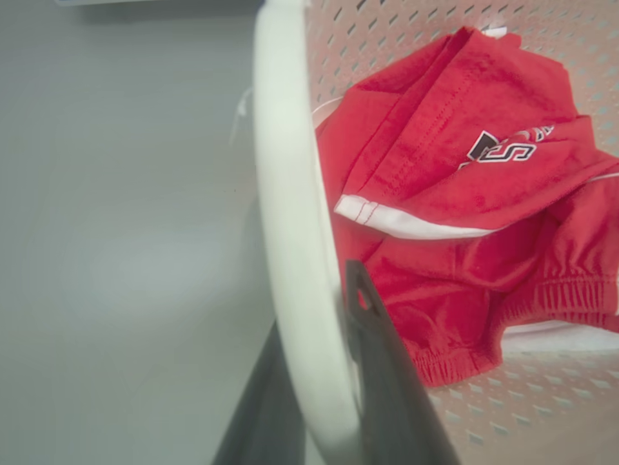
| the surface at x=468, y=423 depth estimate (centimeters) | 14 |
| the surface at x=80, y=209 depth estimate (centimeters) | 20 |
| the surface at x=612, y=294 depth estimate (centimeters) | 12 |
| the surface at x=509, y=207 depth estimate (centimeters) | 16 |
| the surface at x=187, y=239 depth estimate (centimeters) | 21 |
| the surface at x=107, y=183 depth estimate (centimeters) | 20 |
